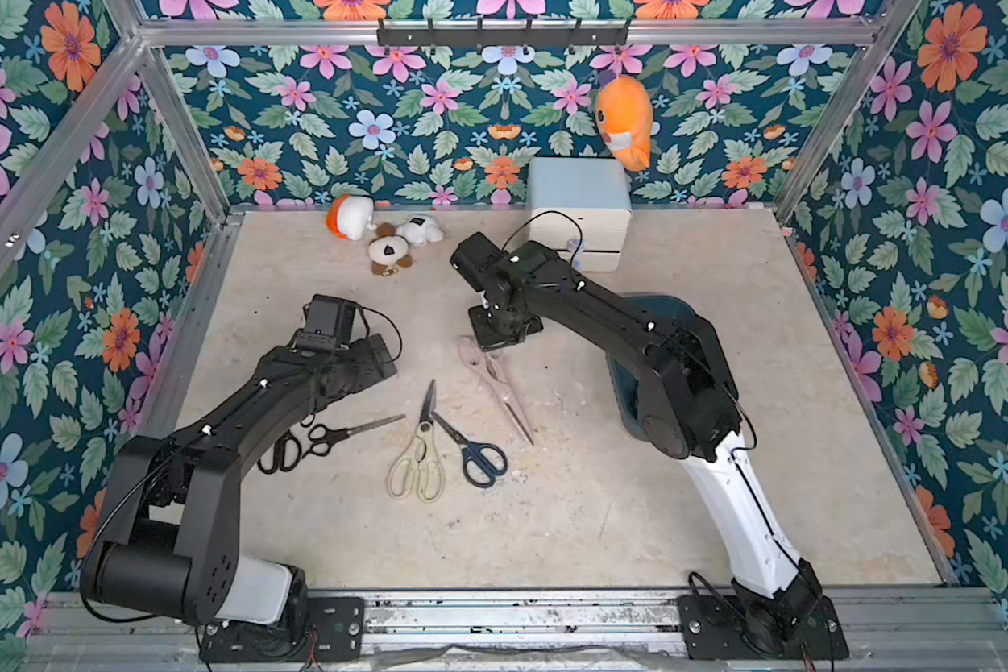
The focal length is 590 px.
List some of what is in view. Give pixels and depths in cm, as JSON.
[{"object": "blue handled scissors", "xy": [482, 462], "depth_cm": 89.3}, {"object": "cream kitchen scissors", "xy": [420, 472], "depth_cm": 87.8}, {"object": "black scissors pointing right", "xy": [320, 437], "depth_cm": 91.4}]
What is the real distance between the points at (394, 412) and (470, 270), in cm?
29.5
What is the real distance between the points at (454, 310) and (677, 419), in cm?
55.4
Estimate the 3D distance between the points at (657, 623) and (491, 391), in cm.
37.8
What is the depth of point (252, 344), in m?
1.034
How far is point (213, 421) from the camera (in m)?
0.519
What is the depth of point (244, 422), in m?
0.524
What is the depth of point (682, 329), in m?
0.605
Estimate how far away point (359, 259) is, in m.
1.146
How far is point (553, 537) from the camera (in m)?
0.828
